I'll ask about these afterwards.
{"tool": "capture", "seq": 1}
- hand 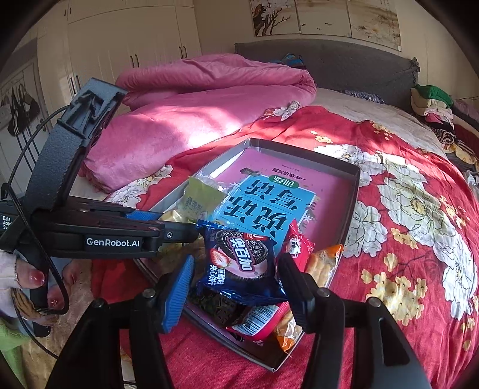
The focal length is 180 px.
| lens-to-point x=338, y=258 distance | 5.6 in |
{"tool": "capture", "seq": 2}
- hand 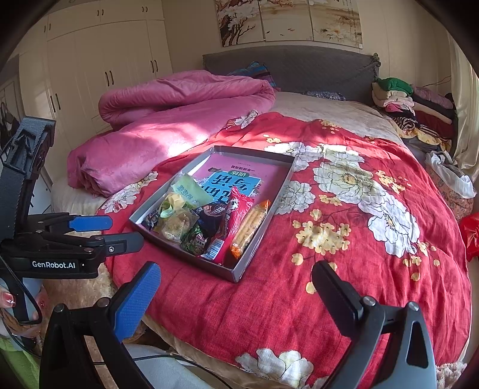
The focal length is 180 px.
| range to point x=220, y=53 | 68.3 in |
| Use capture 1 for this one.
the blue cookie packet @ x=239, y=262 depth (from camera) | 4.5 in |
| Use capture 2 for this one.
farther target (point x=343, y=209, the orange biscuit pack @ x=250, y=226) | point x=343, y=209 |
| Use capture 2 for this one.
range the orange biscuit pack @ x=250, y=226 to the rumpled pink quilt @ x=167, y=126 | 19.3 in |
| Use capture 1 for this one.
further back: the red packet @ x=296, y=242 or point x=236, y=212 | point x=236, y=212 |
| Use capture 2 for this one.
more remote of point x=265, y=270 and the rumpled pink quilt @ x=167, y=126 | the rumpled pink quilt @ x=167, y=126 |
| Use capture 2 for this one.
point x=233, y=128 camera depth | 24.7 in |
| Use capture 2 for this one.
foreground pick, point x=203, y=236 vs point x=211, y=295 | point x=211, y=295 |
